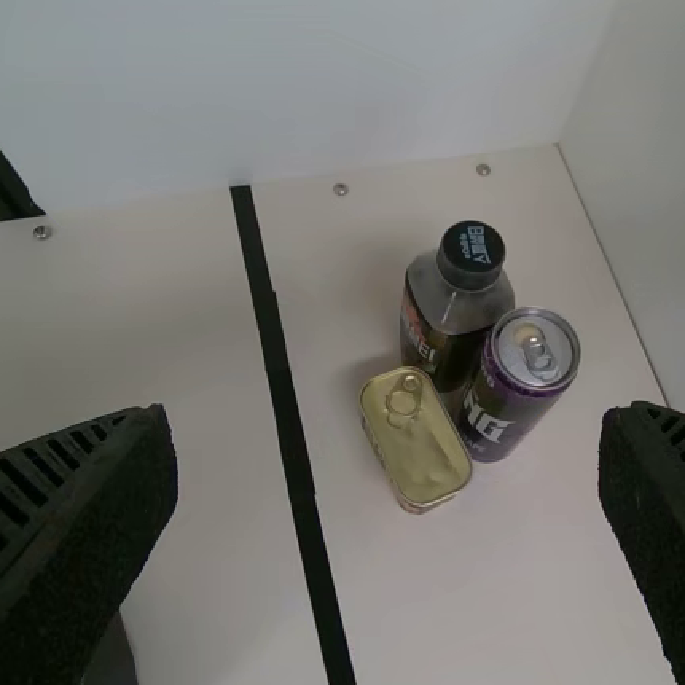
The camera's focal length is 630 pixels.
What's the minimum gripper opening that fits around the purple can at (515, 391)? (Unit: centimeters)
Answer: 5.4
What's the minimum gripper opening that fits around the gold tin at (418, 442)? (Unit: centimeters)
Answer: 5.9
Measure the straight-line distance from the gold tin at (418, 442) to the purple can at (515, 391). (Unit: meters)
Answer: 0.106
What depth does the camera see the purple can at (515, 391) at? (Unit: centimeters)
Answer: 36.7
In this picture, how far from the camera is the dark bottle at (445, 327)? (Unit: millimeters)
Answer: 405
